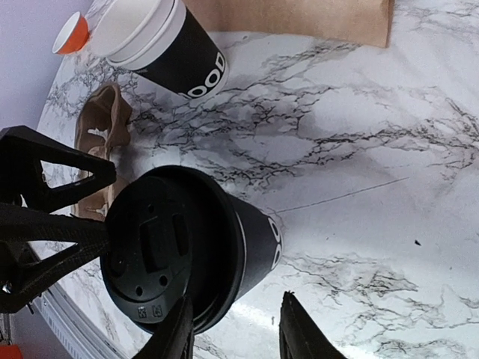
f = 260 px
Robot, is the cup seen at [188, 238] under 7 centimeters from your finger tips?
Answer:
Yes
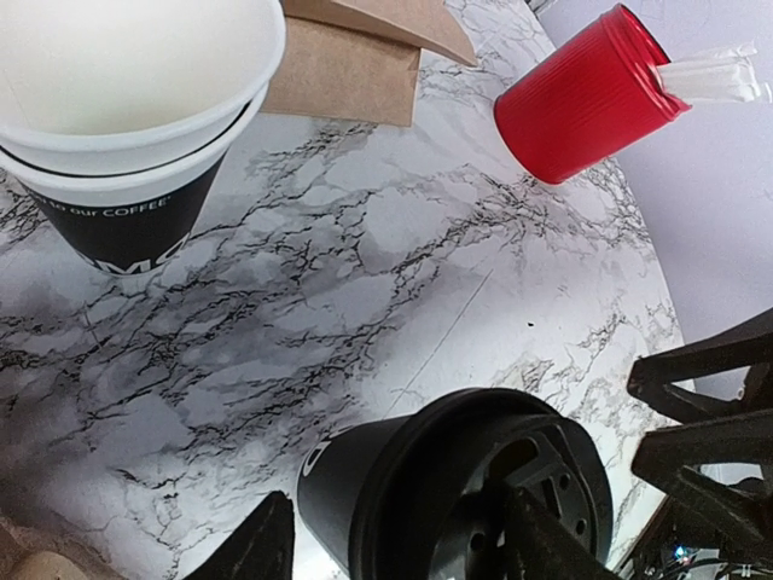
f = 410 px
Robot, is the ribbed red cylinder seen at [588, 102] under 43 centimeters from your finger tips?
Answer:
Yes
